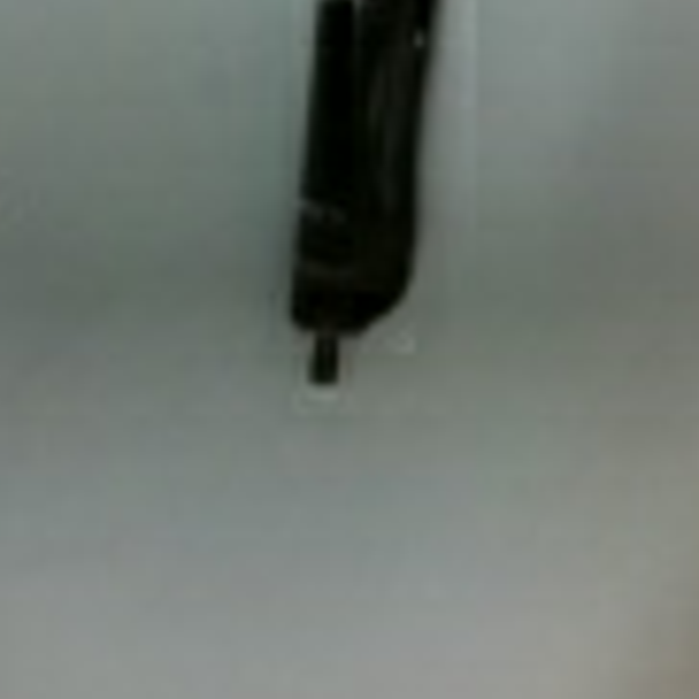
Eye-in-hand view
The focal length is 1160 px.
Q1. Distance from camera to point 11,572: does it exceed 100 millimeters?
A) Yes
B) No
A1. A

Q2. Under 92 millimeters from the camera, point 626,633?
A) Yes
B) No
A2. B

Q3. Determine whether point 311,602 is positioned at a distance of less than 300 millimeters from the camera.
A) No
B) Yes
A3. B

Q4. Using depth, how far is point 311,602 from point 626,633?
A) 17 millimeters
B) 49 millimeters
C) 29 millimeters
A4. B

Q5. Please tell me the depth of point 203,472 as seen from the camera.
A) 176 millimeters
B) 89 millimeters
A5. A

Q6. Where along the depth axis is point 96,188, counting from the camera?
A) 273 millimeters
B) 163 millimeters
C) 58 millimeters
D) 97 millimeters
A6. B

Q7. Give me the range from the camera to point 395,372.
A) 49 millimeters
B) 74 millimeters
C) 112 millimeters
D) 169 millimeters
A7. D

